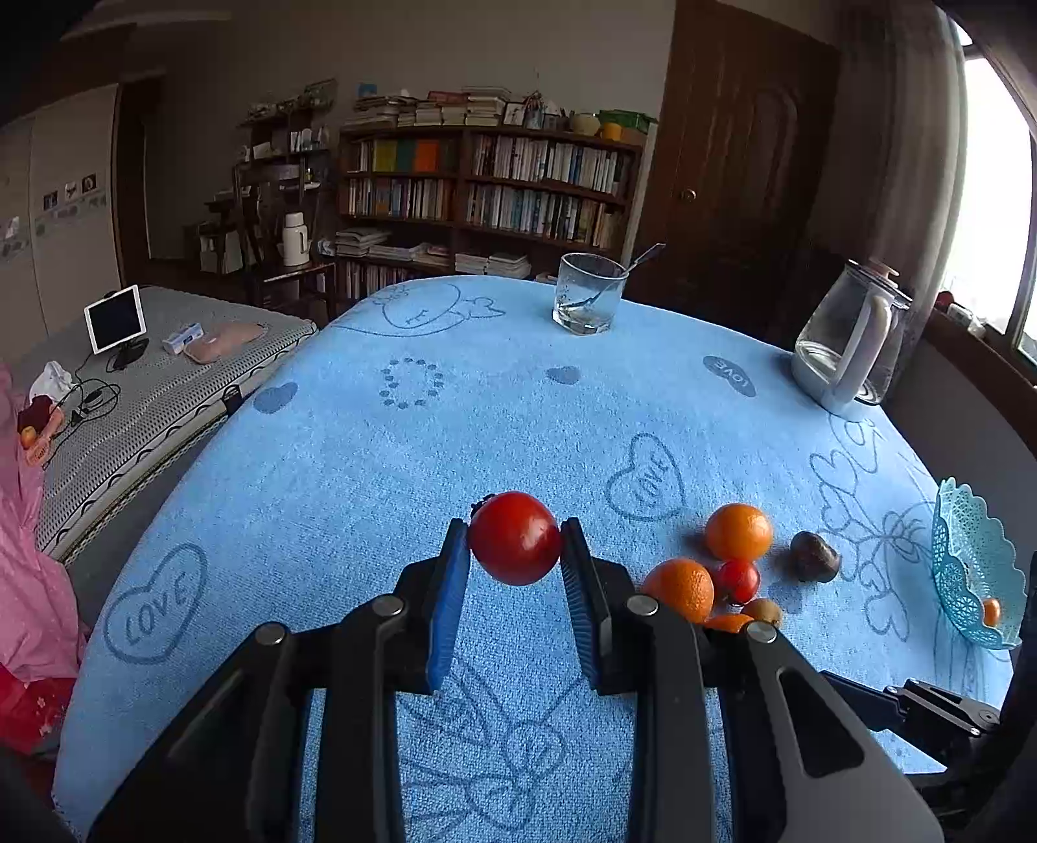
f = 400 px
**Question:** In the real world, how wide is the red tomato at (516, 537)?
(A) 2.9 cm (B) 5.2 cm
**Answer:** (A)

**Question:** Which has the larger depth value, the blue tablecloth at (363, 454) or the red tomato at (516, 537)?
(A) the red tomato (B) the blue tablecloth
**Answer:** (B)

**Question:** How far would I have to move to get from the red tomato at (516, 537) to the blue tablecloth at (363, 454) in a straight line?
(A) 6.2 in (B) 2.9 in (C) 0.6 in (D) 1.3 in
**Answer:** (A)

